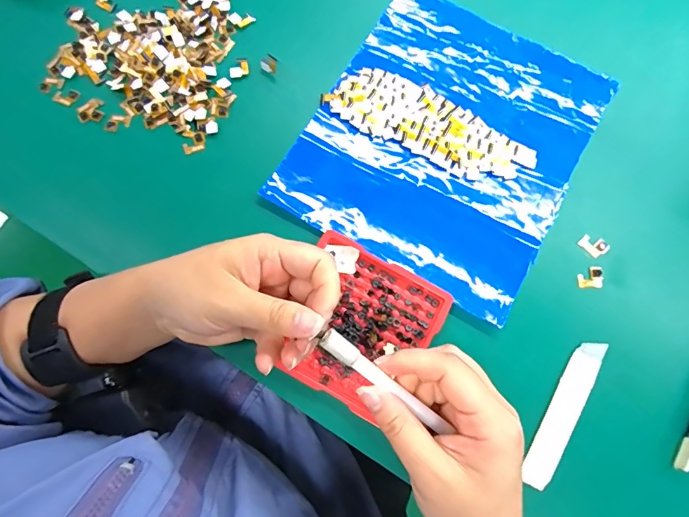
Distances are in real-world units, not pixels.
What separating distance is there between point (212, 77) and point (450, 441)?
1.004 ft

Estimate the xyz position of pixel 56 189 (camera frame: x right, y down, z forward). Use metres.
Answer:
(-0.233, -0.056, 0.328)

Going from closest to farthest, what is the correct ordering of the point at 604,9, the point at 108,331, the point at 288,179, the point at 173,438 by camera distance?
the point at 108,331 → the point at 173,438 → the point at 288,179 → the point at 604,9

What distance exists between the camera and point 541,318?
296 mm

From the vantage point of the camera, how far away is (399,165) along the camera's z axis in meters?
0.32

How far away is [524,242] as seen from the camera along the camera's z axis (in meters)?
0.31

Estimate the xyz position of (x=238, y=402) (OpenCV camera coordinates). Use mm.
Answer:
(-87, 117, 337)

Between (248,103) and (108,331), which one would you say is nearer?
(108,331)

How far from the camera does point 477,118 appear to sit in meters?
0.33

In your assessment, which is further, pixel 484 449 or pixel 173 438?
pixel 173 438

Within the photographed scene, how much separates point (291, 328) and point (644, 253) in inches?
10.50

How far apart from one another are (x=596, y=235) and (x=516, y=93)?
5.01 inches

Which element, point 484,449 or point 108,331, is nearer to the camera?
point 484,449

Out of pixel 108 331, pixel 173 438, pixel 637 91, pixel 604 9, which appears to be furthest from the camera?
pixel 604 9

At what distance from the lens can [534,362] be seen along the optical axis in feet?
0.95

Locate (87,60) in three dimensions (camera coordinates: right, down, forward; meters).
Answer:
(-0.204, -0.157, 0.323)

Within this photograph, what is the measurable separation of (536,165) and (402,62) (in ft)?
0.44

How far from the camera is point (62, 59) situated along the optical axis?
1.049ft

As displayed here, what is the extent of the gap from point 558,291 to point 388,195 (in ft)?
0.45

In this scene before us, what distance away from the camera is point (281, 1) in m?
0.35

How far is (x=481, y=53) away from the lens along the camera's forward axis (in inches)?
13.66

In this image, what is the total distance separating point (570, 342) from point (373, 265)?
0.14 m

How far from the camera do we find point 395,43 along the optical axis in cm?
34.8
